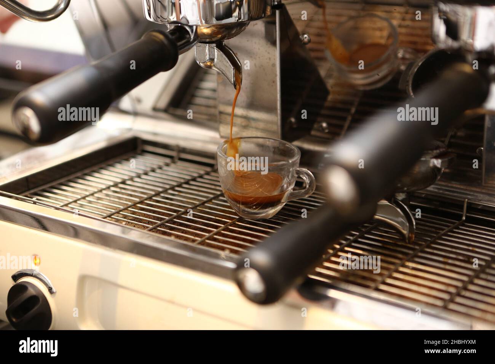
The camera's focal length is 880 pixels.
| the black control knob at 28,307 est. width | 4 cm |
| required jaw opening for the second glass espresso cup at 261,176 | 6 cm |
